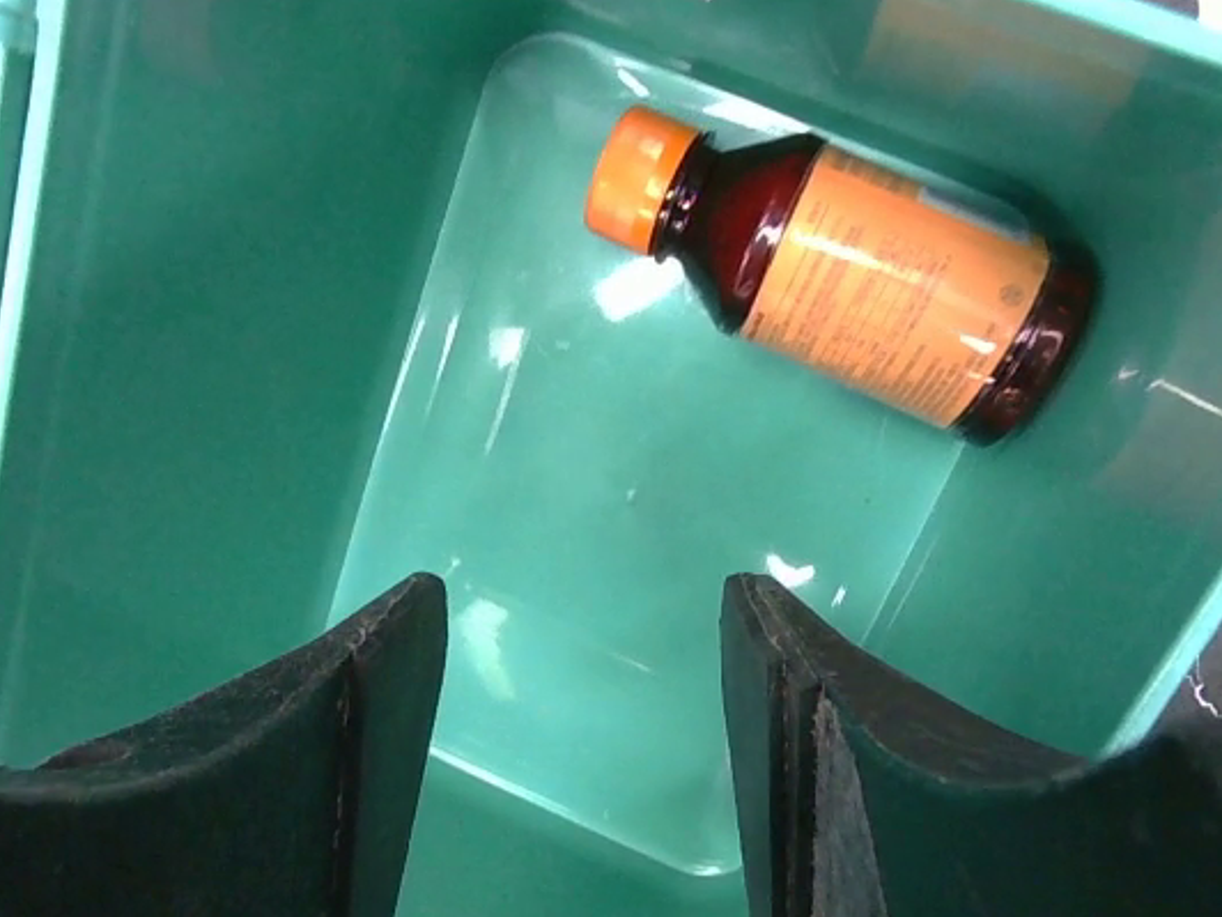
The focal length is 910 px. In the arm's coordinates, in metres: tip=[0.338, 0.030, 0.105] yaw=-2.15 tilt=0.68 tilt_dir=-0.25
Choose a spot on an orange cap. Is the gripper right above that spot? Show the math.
Orange cap: pixel (646, 145)
Where the gripper would land: (678, 472)
Error right in the picture ≈ -0.002 m
Error up in the picture ≈ 0.075 m
Picture right, in the arm's axes = (cos(yaw), sin(yaw)) = (cos(-2.15), sin(-2.15)) = (-0.547, -0.837)
Picture up, in the arm's axes = (-sin(yaw), cos(yaw)) = (0.837, -0.547)
Move = error right × picture right + error up × picture up = -0.002 × (-0.547, -0.837) + 0.075 × (0.837, -0.547) = (0.064, -0.039) m
Goal = tip + move = (0.338, 0.030) + (0.064, -0.039) = (0.402, -0.009) m
Distance to move = √(0.064² + (-0.039)²) = 0.075 m
Lined up (within 0.02 m)? 0.075 ≥ 0.02, so no
